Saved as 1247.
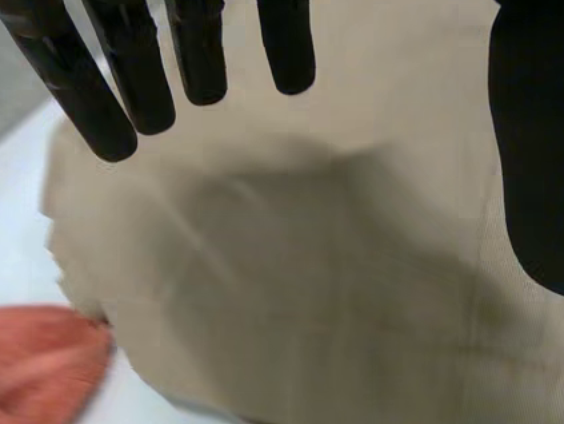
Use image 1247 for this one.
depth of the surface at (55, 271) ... 14 inches.
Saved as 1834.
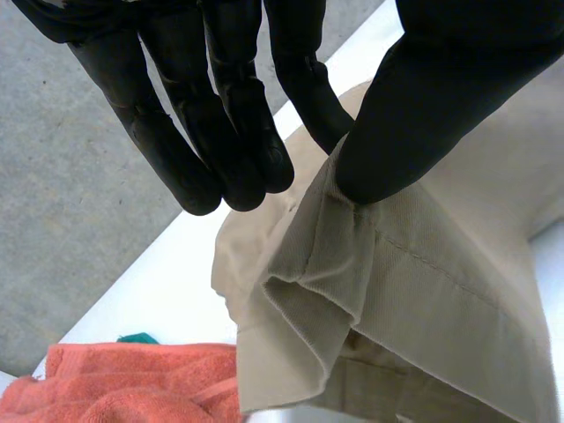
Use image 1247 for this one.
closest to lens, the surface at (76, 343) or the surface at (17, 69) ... The surface at (76, 343).
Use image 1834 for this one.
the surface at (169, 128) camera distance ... 5 inches.
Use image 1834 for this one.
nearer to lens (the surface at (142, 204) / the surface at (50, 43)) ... The surface at (50, 43).
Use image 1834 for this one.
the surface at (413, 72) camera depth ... 3 inches.
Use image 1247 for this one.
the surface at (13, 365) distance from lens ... 10 inches.
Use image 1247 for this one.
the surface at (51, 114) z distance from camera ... 24 inches.
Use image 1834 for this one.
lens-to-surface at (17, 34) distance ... 21 inches.
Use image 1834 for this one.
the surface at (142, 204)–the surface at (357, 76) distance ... 18 inches.
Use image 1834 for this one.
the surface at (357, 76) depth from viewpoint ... 24 inches.
